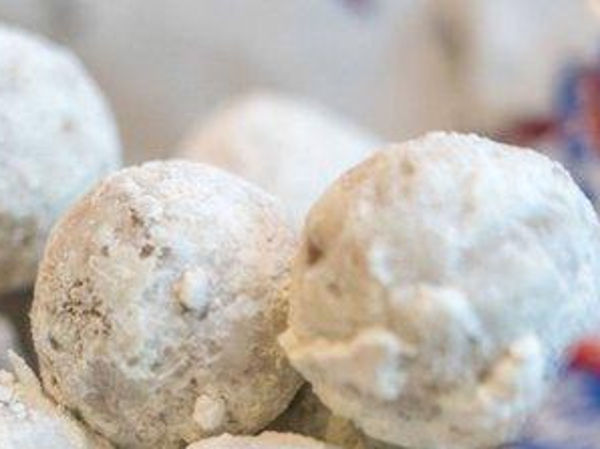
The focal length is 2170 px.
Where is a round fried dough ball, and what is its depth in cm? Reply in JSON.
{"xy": [443, 288], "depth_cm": 25.8}
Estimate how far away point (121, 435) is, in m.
0.294
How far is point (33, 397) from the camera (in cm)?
29.7
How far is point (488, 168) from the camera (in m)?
0.264
